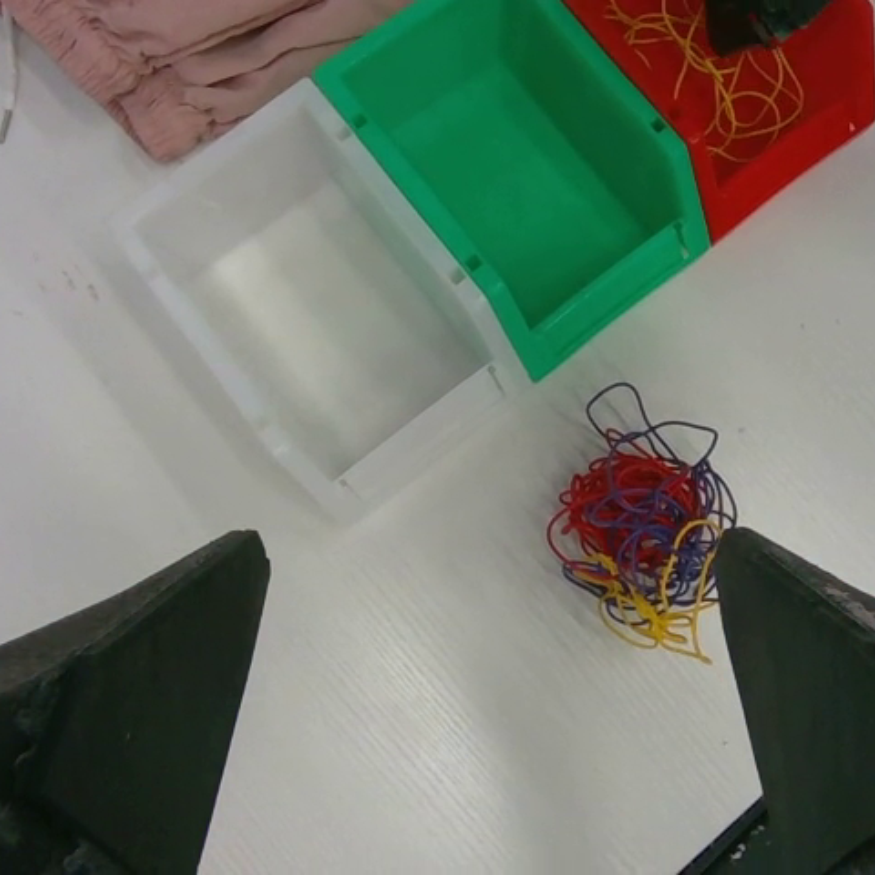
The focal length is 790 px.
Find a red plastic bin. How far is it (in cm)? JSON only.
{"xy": [826, 50], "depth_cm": 41.2}
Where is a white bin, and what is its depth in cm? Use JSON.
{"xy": [329, 308], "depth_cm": 44.0}
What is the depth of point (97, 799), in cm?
8.5
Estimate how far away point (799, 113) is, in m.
0.44
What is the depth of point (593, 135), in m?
0.42
